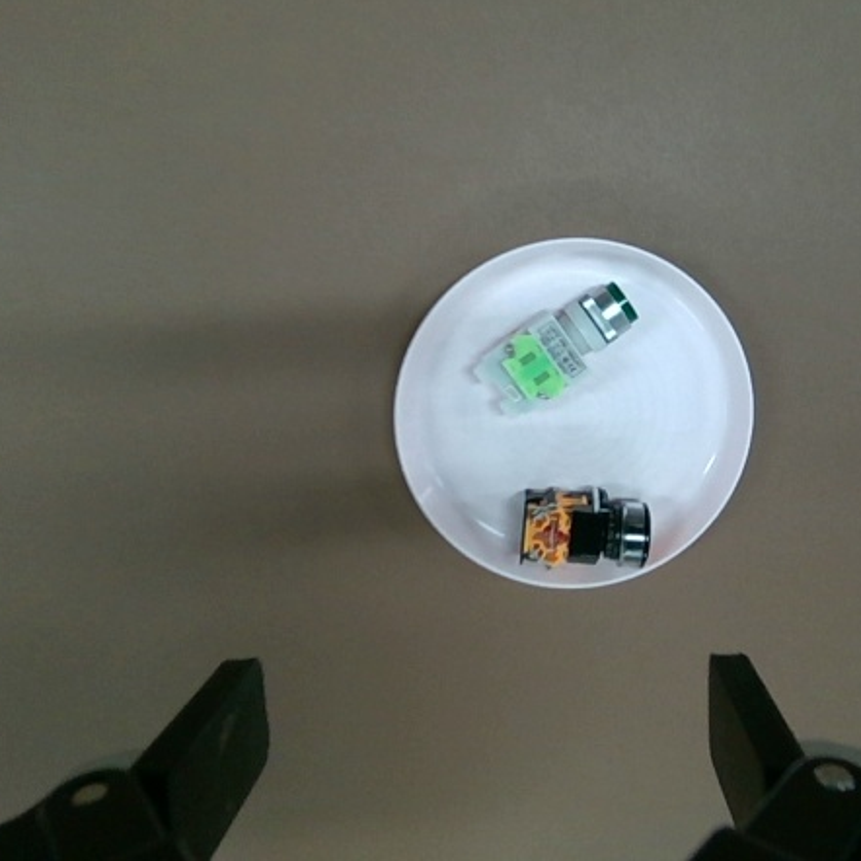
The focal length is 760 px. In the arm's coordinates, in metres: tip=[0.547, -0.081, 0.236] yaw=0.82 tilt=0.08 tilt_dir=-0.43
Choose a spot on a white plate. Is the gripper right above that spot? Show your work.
White plate: at (655, 431)
Spot straight below the gripper: (499, 423)
Error right in the image ≈ 0.083 m
Error up in the image ≈ -0.006 m
Image right, in the arm's axes = (cos(yaw), sin(yaw)) = (cos(0.82), sin(0.82)) = (0.682, 0.731)
Image up, in the arm's axes = (-sin(yaw), cos(yaw)) = (-0.731, 0.682)
Move = error right · image right + error up · image up = 0.083 · (0.682, 0.731) + (-0.006) · (-0.731, 0.682) = (0.061, 0.057) m
Target = tip + move = (0.547, -0.081) + (0.061, 0.057) = (0.608, -0.024) m
Distance to move = √(0.061² + 0.057²) = 0.083 m
Lined up (within 0.02 m)? 0.083 ≥ 0.02, so no
